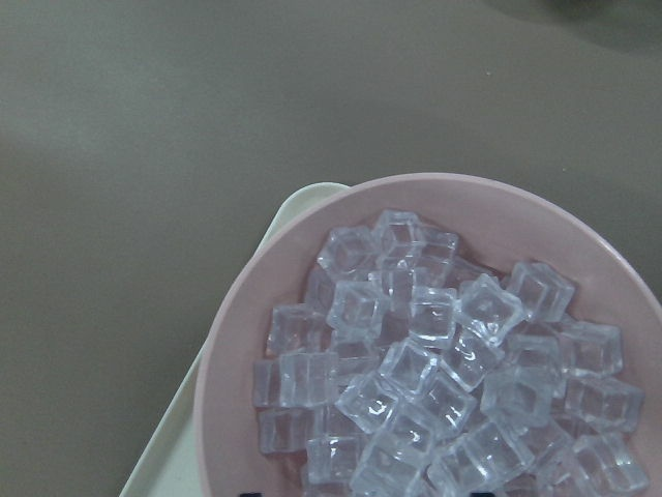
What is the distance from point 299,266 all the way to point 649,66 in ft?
1.06

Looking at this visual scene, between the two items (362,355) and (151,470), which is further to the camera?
(151,470)

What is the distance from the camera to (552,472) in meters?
0.22

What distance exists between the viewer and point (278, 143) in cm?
34.2

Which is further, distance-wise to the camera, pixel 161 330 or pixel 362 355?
pixel 161 330

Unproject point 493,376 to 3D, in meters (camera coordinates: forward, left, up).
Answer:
(0.224, -0.076, -0.058)

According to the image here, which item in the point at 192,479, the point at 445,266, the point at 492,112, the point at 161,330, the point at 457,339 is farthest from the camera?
the point at 492,112

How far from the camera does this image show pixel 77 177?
0.33m

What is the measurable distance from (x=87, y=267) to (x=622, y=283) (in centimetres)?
30.3

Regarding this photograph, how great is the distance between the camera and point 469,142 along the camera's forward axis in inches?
13.48

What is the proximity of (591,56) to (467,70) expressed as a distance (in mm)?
98

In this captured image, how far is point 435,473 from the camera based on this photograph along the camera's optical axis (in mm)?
210

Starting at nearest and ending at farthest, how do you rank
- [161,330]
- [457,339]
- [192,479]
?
1. [457,339]
2. [192,479]
3. [161,330]

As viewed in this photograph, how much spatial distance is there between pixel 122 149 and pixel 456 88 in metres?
0.25

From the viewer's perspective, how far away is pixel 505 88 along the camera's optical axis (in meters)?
0.36

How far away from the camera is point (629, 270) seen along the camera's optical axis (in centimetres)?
20.5

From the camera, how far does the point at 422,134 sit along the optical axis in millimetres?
345

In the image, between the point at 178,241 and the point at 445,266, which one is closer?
the point at 445,266

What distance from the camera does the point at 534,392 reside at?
0.735 ft

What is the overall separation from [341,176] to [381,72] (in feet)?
0.30

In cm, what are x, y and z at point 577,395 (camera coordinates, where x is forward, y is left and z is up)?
(22.7, -11.6, -6.8)

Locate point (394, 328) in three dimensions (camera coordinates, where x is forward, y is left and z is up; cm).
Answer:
(23.5, -3.1, -3.8)

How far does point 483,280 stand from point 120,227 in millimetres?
234
